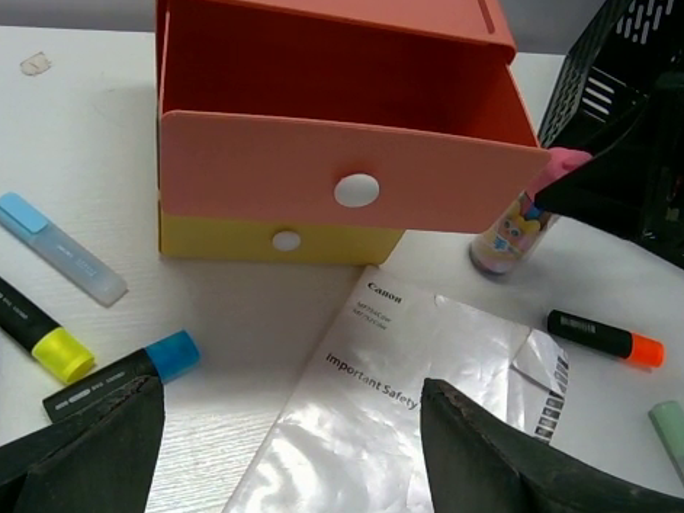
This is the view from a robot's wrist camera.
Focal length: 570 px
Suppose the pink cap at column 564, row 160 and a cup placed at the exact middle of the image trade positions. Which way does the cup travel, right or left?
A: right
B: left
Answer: A
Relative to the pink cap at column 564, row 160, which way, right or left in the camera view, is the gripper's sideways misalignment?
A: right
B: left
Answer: B
